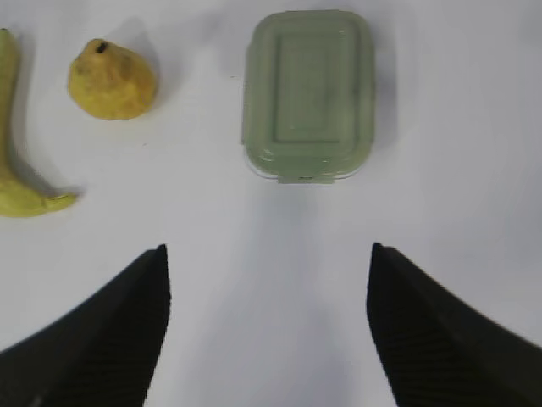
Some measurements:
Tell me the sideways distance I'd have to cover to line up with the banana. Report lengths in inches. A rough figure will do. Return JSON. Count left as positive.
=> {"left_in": 9}
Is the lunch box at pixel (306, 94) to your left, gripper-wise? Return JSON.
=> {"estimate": false}
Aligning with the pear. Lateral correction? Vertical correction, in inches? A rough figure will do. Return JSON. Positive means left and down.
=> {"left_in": 5, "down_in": 0}
